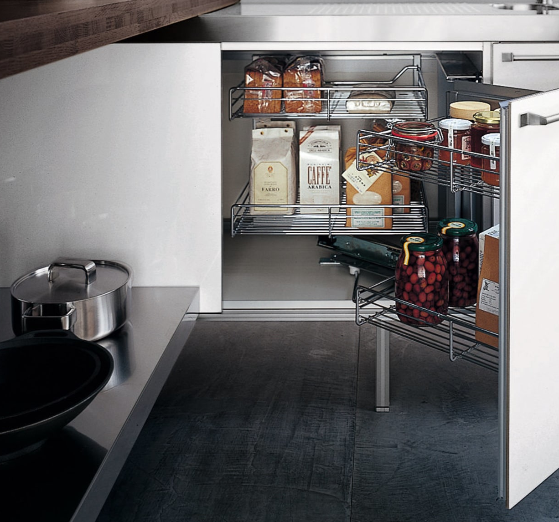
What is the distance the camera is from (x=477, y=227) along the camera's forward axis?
215 cm

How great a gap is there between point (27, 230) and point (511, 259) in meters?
1.19

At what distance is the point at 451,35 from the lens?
7.03 feet

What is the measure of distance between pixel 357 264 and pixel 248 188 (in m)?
0.39

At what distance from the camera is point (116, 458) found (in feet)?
4.77

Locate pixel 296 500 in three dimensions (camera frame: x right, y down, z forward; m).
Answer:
(0.04, 0.47, 1.94)

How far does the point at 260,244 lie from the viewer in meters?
2.62

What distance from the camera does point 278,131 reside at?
2447mm

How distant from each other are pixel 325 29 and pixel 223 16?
0.23 meters

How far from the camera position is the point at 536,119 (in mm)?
1396

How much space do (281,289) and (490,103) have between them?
69 centimetres

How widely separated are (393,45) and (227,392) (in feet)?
3.11

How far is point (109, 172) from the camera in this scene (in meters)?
2.18

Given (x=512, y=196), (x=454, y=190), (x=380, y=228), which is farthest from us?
(x=380, y=228)

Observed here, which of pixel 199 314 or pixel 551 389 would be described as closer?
pixel 551 389

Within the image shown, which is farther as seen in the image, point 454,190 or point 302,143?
point 302,143

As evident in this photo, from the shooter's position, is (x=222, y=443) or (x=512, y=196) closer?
(x=512, y=196)

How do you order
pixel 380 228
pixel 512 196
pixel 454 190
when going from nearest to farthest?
1. pixel 512 196
2. pixel 454 190
3. pixel 380 228

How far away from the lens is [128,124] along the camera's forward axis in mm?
2160

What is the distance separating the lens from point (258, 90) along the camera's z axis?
2332 mm

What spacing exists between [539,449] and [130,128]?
1.13 meters

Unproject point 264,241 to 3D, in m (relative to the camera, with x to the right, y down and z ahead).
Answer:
(-0.04, -0.05, 2.64)

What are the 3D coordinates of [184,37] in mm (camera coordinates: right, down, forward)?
(-207, -494, 2138)
